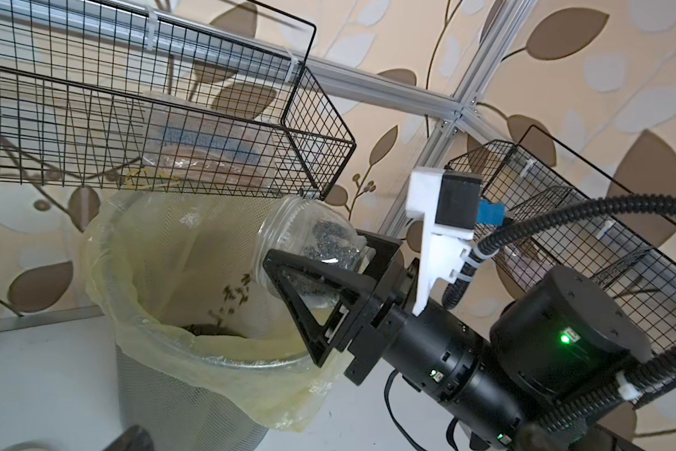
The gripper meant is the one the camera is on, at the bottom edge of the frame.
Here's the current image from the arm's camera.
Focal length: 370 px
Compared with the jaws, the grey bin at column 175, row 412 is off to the left.
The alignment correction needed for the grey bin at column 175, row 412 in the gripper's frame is 165 millimeters to the left and 230 millimeters down.
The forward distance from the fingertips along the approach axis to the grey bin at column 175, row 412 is 198 millimeters.
